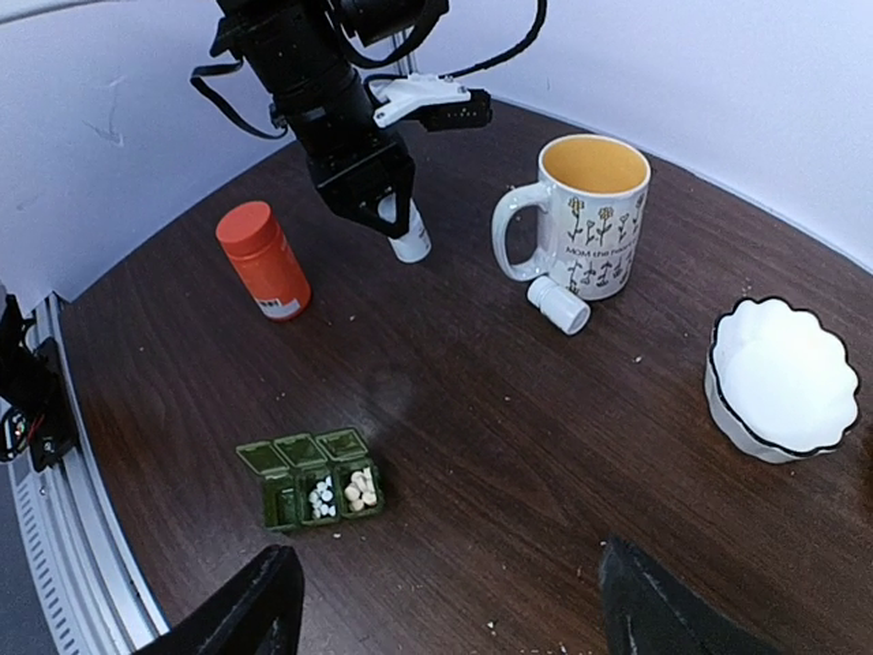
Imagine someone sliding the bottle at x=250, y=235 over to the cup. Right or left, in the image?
Right

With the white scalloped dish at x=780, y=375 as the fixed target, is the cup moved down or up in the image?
Down

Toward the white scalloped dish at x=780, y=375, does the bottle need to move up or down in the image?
Down

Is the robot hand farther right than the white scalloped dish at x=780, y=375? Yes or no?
No

